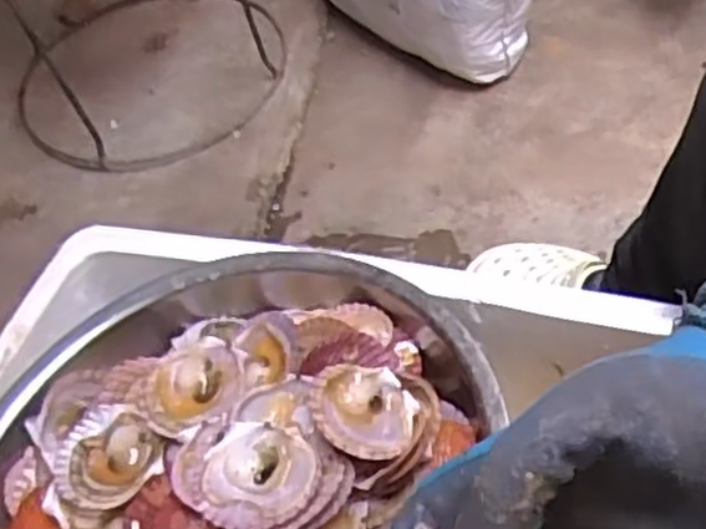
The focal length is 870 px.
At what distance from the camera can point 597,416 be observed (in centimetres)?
27.4

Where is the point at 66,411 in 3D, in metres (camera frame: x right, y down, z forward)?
(-0.187, 0.097, 0.647)

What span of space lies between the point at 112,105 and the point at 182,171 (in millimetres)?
184

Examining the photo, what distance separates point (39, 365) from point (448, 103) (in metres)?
0.679

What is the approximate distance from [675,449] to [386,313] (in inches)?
16.60

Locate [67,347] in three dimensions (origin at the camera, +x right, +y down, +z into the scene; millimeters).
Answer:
(-207, 60, 716)

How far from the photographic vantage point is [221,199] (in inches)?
46.19

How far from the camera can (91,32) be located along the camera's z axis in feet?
4.633

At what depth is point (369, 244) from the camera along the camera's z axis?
1.100 m

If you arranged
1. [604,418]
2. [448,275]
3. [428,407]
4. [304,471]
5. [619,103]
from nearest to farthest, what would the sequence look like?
[604,418] < [304,471] < [428,407] < [448,275] < [619,103]

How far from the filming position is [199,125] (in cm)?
129.2

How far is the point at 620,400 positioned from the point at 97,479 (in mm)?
411

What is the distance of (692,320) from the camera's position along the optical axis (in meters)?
0.313

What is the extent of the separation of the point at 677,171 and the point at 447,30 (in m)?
0.606

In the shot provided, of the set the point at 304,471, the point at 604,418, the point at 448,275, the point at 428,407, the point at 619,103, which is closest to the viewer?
the point at 604,418

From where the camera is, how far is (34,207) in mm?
1232

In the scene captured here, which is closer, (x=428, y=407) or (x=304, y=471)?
(x=304, y=471)

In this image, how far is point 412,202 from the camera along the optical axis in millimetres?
1108

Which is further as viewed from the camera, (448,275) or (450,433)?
(448,275)

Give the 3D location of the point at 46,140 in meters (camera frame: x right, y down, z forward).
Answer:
(-0.413, -0.178, 1.306)

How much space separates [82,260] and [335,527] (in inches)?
13.37

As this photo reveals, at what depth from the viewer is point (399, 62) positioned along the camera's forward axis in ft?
4.261

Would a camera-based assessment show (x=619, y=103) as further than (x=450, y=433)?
Yes
